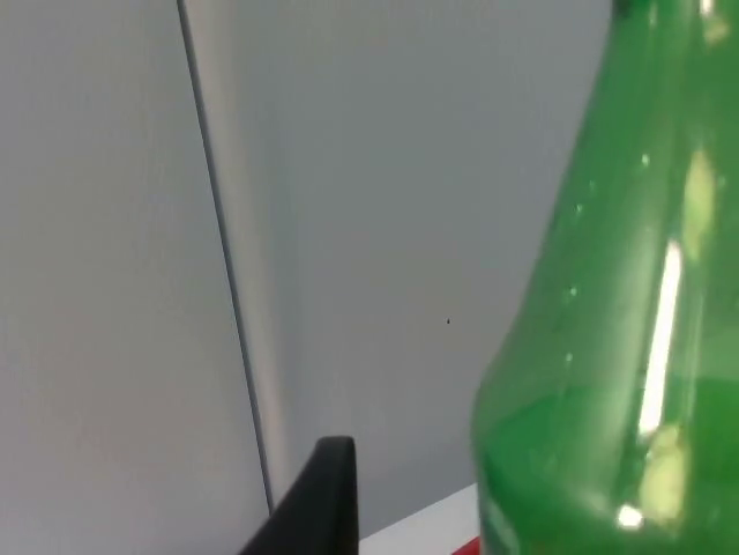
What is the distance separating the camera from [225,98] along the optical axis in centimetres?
28.0

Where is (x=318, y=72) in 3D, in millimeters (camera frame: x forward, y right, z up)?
(297, -23, 91)

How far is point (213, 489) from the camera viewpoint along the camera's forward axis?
1.046ft

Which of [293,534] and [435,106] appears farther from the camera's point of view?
[435,106]

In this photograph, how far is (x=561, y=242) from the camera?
0.388 m

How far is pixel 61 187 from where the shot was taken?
0.837ft

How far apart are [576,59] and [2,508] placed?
334 millimetres

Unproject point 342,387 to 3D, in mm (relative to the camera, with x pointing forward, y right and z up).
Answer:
(345, -15, -47)

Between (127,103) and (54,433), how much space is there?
0.420ft

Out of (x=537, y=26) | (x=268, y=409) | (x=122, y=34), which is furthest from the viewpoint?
(x=537, y=26)

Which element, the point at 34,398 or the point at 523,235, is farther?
the point at 523,235

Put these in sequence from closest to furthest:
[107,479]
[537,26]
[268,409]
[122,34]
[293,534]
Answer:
[293,534] < [122,34] < [107,479] < [268,409] < [537,26]

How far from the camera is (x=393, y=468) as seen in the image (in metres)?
0.375

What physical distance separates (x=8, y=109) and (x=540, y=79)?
0.802ft

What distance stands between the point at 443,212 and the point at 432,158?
28mm

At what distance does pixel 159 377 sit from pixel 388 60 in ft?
0.549

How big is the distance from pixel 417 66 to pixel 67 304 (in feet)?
0.589

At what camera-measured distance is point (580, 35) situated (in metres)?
0.368

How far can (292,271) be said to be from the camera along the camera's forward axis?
1.030ft

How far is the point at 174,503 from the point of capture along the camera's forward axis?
310mm

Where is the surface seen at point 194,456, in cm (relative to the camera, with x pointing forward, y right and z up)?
(31.0, -7.8, -7.2)

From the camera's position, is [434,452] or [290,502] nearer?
[290,502]

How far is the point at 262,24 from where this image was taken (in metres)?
0.280
